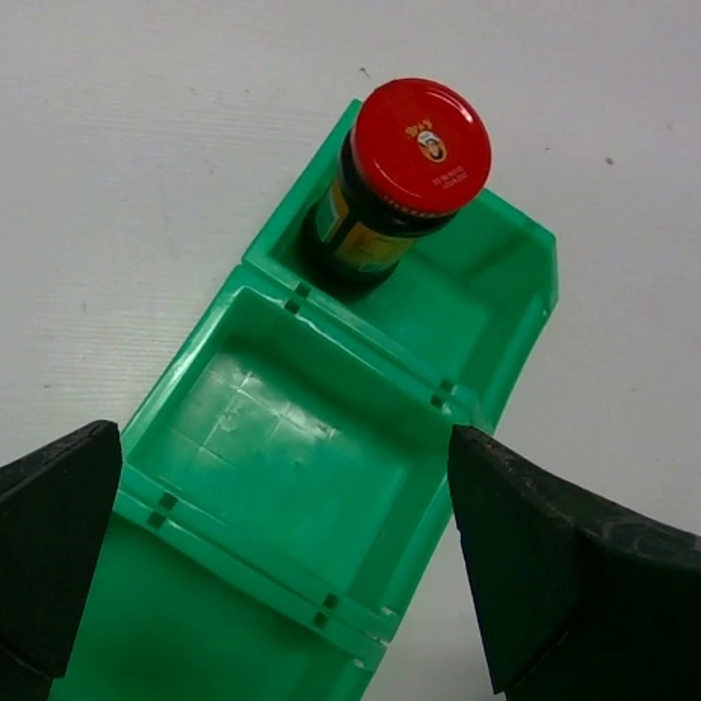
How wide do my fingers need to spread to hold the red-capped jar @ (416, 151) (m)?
It measures about 0.059 meters.
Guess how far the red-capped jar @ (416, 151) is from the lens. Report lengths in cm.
The depth is 26.3 centimeters.
